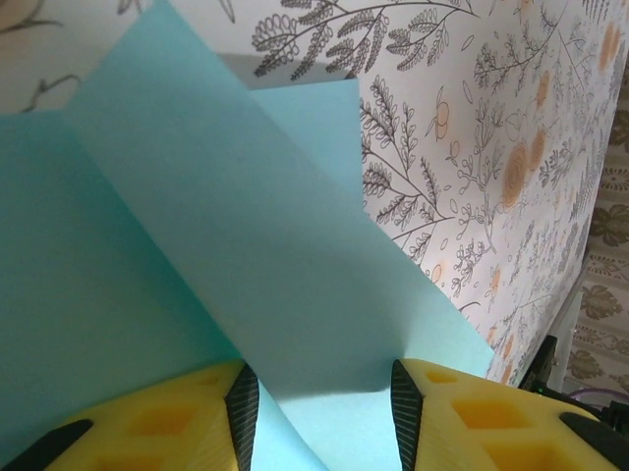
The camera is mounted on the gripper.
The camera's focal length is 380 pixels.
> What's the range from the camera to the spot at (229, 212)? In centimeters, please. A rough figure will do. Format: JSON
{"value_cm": 7}
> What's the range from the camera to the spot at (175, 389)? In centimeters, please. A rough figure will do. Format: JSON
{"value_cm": 7}
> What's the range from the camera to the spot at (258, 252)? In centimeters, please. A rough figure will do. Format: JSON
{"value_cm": 8}
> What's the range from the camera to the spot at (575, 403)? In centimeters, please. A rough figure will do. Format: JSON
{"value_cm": 38}
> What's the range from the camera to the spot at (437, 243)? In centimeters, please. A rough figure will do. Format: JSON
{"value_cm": 17}
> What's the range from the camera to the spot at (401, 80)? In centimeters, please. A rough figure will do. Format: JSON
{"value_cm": 12}
